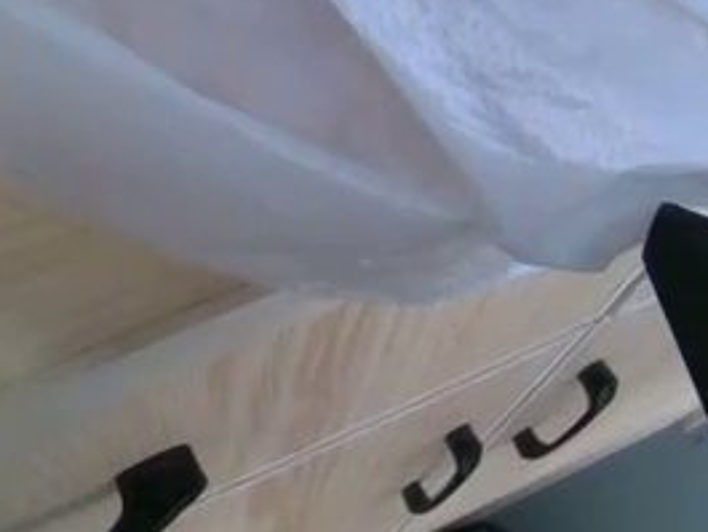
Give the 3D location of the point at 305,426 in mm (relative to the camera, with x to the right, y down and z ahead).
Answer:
(-16, 51, 281)

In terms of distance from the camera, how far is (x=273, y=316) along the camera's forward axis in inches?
7.60

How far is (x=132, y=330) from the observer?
0.17m

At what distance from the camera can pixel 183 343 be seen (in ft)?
0.58

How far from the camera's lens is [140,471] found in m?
0.23

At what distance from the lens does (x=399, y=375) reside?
28.3cm

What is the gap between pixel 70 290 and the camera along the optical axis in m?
0.17

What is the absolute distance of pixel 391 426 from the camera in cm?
34.4

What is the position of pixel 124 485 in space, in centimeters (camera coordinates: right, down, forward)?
(-6.2, 5.9, 23.5)

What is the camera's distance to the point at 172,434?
22.9 cm

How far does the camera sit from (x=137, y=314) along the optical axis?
169 millimetres

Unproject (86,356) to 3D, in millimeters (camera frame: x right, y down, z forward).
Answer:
(-51, 17, 164)
